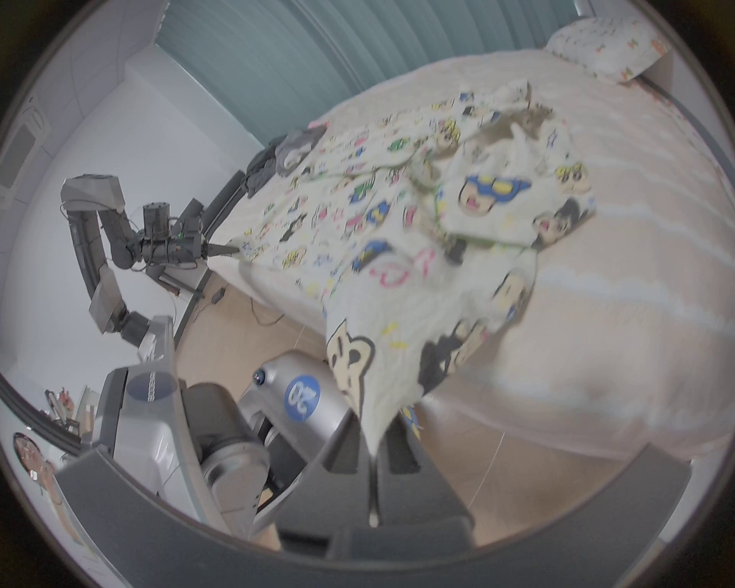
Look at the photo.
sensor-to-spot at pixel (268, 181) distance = 764 millimetres
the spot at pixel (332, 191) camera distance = 306 millimetres
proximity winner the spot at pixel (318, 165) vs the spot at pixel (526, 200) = The spot at pixel (526, 200)
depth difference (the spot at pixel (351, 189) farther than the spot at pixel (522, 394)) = 184 millimetres
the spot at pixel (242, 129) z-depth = 1754 millimetres
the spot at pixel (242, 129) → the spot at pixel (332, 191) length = 2807 millimetres
